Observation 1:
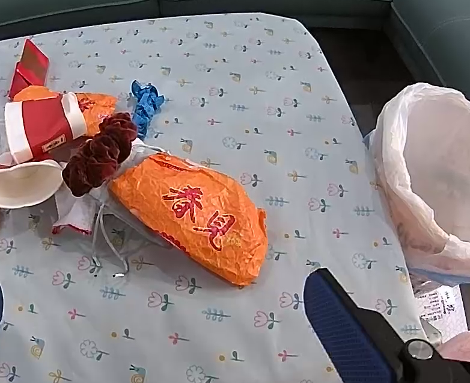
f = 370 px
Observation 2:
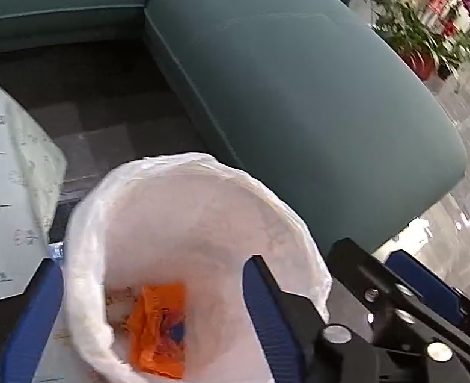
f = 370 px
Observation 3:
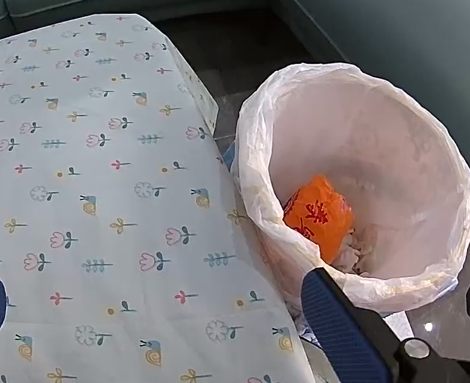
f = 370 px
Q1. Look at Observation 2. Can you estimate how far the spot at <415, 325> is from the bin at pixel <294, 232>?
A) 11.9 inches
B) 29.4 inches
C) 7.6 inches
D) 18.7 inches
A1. A) 11.9 inches

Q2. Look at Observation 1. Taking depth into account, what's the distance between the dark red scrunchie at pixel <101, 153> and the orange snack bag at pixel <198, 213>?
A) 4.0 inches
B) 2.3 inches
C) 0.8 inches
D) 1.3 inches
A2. A) 4.0 inches

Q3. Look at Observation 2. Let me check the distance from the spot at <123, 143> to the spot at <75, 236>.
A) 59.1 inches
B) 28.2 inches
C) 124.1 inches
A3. B) 28.2 inches

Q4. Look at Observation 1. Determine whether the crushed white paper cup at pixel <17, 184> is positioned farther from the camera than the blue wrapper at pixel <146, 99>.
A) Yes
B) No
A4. B) No

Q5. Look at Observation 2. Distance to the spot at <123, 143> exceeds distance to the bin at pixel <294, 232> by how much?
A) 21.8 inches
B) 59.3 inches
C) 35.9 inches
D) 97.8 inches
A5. A) 21.8 inches

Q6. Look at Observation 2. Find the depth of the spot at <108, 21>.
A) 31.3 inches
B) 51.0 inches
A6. A) 31.3 inches

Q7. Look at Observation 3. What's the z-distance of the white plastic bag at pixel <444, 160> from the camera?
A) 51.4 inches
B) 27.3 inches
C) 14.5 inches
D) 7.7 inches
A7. C) 14.5 inches

